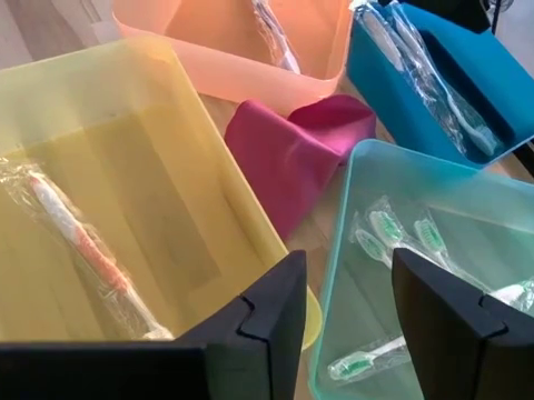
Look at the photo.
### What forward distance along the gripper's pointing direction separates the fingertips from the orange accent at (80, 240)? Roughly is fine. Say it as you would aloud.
thirteen centimetres

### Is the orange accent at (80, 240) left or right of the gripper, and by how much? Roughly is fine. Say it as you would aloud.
left by eighteen centimetres

